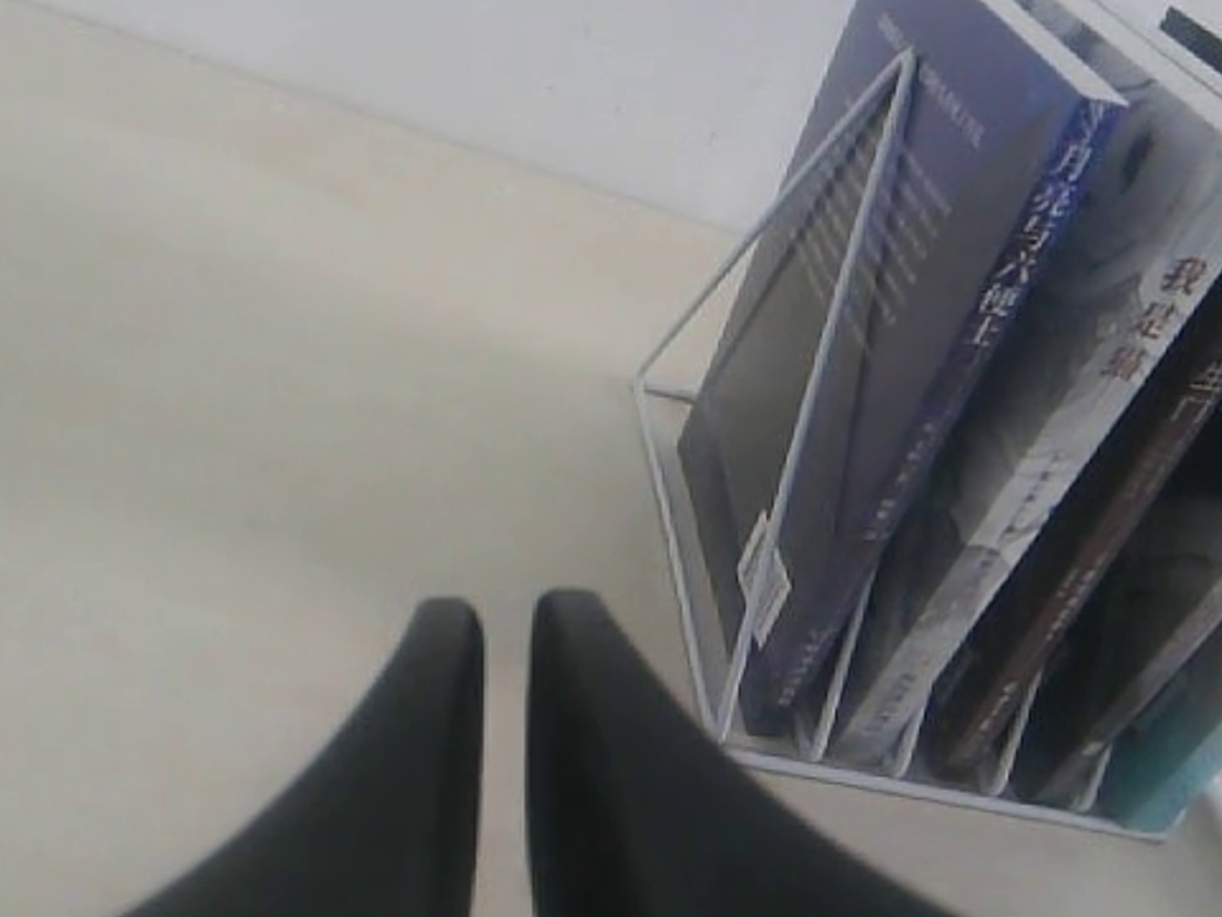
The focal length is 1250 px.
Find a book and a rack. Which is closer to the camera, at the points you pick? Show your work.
Book: pixel (1006, 126), depth ≈ 31.5 cm
Rack: pixel (798, 755), depth ≈ 38.8 cm
Compare the depths: 31.5 < 38.8
Closer to the camera: book
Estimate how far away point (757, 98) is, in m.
0.667
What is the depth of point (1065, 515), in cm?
35.4
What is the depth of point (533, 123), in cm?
67.9
